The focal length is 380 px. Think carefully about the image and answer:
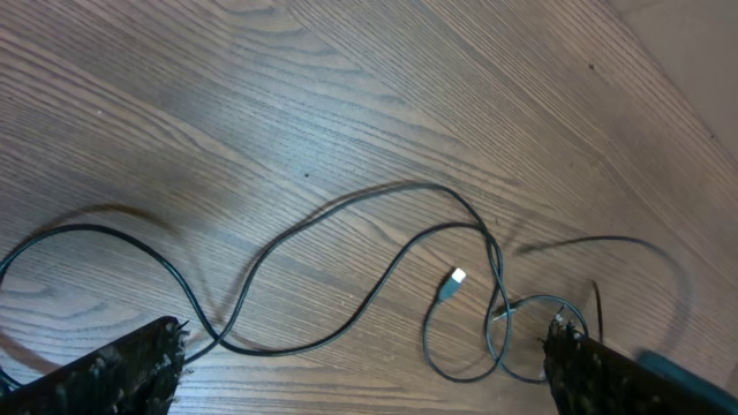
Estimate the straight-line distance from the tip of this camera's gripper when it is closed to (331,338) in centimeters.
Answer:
31.7

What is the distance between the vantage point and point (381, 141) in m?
0.376

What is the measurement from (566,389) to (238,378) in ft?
1.145

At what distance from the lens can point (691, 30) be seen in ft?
1.474

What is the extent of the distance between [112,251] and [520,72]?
0.446 metres

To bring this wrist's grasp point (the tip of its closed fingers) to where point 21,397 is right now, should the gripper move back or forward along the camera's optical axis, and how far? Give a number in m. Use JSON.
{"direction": "back", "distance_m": 0.038}

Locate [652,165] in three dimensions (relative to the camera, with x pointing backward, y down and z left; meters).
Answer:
(-0.554, -0.064, -0.421)

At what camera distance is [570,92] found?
18.26 inches

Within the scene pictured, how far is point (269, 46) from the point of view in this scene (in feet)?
1.050

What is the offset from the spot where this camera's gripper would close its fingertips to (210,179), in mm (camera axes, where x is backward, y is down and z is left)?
(-226, -58, 136)

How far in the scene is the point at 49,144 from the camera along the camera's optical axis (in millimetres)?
273

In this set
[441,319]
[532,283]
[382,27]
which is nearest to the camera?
[382,27]

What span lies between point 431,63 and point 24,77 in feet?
1.096

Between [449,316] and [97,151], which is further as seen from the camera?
[449,316]

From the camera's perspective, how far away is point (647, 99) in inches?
20.60

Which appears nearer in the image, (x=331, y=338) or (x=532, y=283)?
(x=331, y=338)

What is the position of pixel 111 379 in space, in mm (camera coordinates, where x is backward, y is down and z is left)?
(-69, 32, 48)

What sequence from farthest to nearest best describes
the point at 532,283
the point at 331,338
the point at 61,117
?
1. the point at 532,283
2. the point at 331,338
3. the point at 61,117

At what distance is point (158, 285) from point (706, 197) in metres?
0.816

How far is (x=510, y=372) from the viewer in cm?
51.4

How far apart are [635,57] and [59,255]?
0.678 m

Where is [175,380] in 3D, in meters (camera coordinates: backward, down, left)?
(-0.093, 0.043, 0.049)

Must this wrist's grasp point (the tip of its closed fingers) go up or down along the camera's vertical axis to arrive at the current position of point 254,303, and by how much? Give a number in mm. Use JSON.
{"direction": "down", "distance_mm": 57}

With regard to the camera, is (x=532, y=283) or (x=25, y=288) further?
(x=532, y=283)

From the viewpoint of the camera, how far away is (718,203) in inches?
25.40

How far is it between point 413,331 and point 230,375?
0.660 ft

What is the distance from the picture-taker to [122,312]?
1.025 ft
